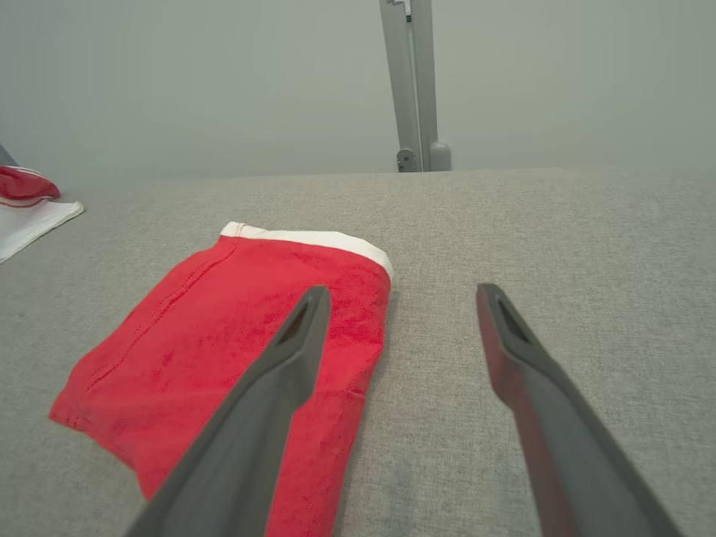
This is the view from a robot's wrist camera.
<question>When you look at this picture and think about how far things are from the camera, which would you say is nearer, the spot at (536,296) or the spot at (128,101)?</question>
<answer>the spot at (536,296)</answer>
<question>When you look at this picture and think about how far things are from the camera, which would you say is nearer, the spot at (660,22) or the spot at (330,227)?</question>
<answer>the spot at (330,227)</answer>
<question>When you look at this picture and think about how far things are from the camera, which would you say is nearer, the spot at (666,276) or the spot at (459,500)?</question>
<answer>the spot at (459,500)</answer>
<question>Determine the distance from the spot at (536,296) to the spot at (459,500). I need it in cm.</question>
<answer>approx. 13.2cm</answer>
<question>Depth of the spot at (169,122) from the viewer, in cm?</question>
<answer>approx. 77.0cm</answer>
